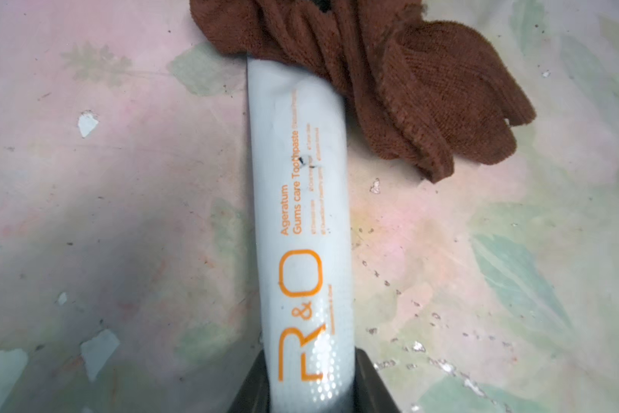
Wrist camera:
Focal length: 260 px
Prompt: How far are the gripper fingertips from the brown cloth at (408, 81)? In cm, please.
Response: 9.9

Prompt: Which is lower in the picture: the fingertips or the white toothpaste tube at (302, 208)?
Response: the fingertips

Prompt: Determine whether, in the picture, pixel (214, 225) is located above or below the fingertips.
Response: above

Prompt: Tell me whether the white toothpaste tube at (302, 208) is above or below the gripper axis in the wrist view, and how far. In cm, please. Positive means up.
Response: 4.5

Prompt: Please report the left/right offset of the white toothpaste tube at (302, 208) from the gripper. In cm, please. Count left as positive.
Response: 0.4

